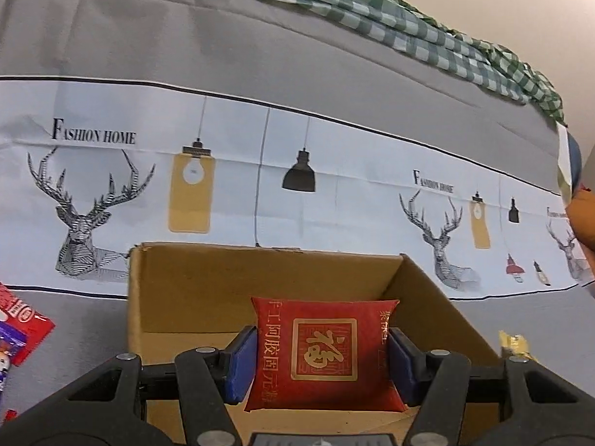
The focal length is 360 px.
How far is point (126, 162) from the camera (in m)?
0.428
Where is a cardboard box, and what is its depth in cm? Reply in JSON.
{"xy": [189, 292], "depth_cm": 30.0}
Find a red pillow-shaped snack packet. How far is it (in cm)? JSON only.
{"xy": [322, 356], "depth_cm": 14.1}
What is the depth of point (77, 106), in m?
0.375
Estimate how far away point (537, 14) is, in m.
0.877
